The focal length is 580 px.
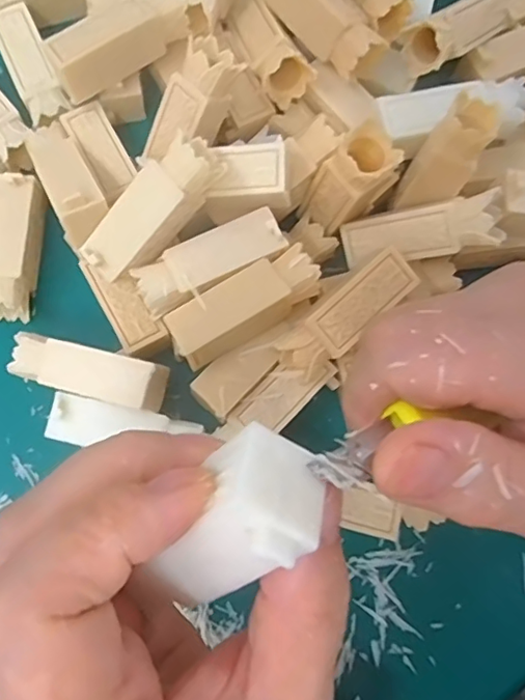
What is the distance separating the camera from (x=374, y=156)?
22.9 cm

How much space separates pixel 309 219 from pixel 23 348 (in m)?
0.133

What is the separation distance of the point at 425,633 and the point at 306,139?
0.685 feet

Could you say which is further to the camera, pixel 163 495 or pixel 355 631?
pixel 355 631

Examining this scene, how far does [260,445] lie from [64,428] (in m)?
0.143

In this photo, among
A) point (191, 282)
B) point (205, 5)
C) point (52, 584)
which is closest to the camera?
point (52, 584)

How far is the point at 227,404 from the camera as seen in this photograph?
22.9 centimetres

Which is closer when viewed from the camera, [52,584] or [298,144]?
[52,584]

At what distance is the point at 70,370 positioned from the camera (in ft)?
0.746

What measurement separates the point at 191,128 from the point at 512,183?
131mm

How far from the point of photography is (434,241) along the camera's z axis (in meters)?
0.235

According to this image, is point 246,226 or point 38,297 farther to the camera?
point 38,297

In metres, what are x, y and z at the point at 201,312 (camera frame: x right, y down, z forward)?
(-0.024, -0.014, 0.221)

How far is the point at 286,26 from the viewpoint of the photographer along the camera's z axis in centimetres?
26.5

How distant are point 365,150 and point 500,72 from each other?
0.100 meters

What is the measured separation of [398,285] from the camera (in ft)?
0.753

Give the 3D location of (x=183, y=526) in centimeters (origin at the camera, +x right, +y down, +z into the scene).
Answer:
(-1.5, 3.2, 10.3)

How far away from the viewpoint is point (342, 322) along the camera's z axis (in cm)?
22.2

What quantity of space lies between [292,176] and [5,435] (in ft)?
0.540

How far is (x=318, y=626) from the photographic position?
115 millimetres

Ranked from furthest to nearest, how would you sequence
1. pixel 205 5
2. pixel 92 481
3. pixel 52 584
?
pixel 205 5, pixel 92 481, pixel 52 584

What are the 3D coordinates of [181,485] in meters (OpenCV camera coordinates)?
(-0.015, 0.025, 0.104)

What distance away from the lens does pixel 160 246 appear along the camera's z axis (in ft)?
0.755
